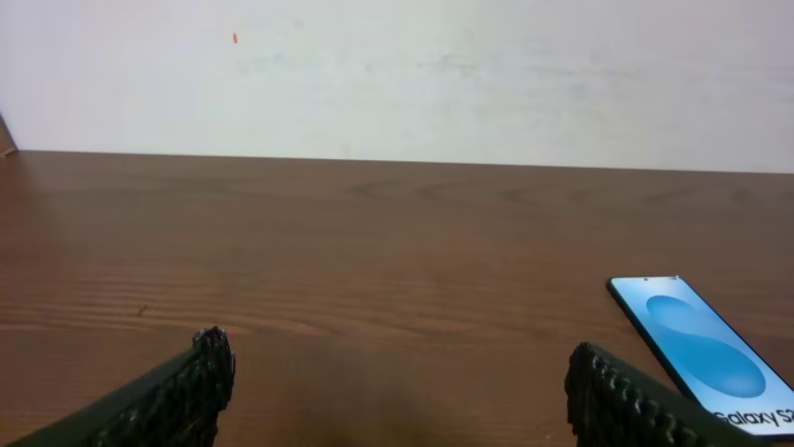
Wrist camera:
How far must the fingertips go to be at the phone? 0.313 meters.
